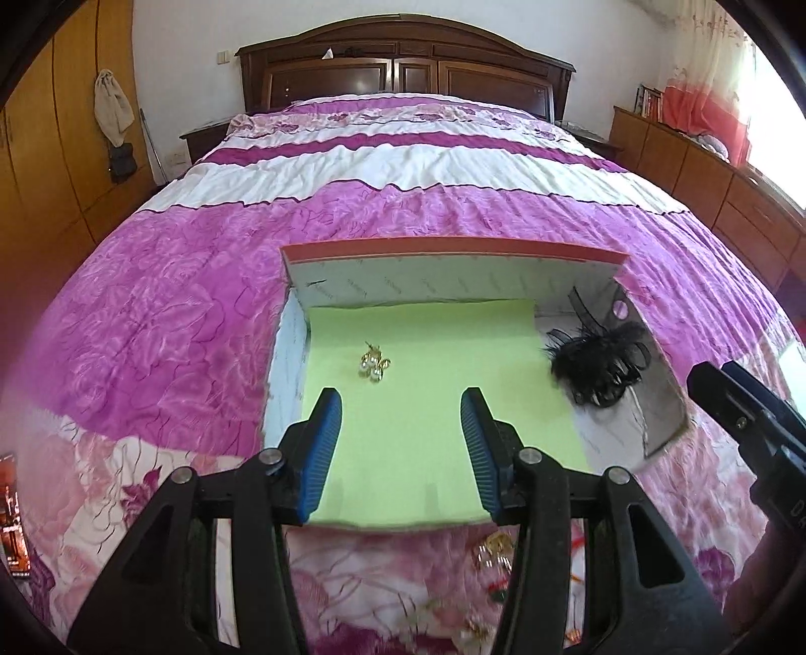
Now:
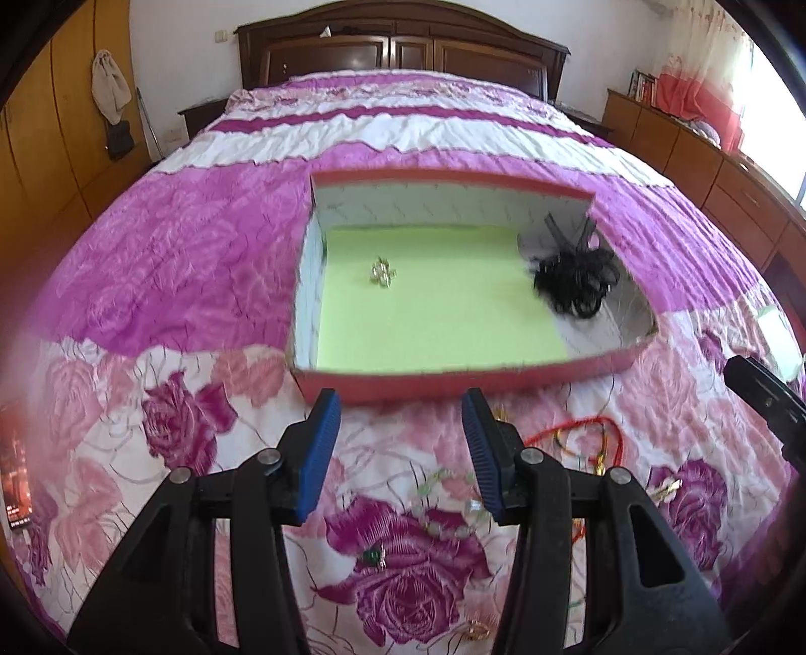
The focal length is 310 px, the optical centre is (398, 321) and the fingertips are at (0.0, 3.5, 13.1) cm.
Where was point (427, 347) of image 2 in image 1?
[424, 460]
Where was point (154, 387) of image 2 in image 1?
[131, 486]
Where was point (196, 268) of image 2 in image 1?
[169, 345]
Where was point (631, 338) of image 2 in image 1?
[658, 429]
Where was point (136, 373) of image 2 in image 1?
[112, 465]
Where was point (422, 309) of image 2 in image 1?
[420, 411]
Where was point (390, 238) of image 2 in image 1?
[383, 317]
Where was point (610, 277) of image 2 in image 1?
[640, 361]
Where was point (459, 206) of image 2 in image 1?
[466, 278]
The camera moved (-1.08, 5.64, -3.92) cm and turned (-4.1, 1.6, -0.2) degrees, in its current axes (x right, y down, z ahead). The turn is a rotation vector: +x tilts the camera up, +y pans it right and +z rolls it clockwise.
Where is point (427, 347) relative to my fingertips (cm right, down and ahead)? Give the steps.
Match in image 1: (424, 460)
Lens distortion: too large to triangulate
Depth ≈ 22.5 cm
Right of the camera = (x − centre x) × depth ÷ focal length = (427 − 398) × 22.5 ÷ 310 = 2.1 cm
Down from the camera = (y − centre y) × depth ÷ focal length = (347 − 321) × 22.5 ÷ 310 = 1.9 cm
From the fingertips = (right, down, depth) − fingertips = (2.1, 1.9, 22.5) − (0.0, 3.5, 13.1) = (2.1, -1.6, 9.4) cm
Is that point where the fingertips would close? no
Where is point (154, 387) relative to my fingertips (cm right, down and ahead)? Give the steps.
Match in image 1: (131, 486)
Lens distortion: too large to triangulate
Depth ≈ 17.4 cm
Right of the camera ≈ -18.1 cm
Down from the camera ≈ 4.9 cm
From the fingertips = (right, down, depth) − fingertips = (-18.1, 4.9, 17.4) − (0.0, 3.5, 13.1) = (-18.1, 1.4, 4.3) cm
Is that point where the fingertips would close? no
